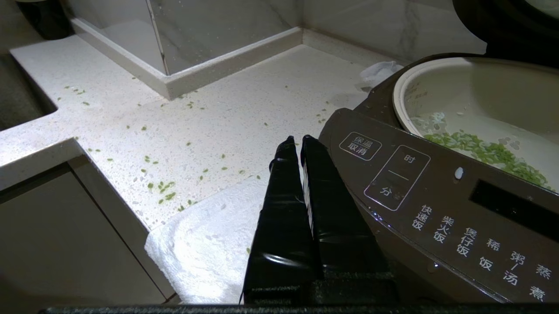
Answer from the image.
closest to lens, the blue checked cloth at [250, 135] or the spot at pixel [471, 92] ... not in frame
distance from camera to the rice cooker at [436, 204] ... 15.9 cm
camera range to the spot at pixel [117, 301] ... 78.6 cm
pixel of the white cloth ... [205, 244]
the spot at pixel [350, 215] distance from lens ... 8.8 cm
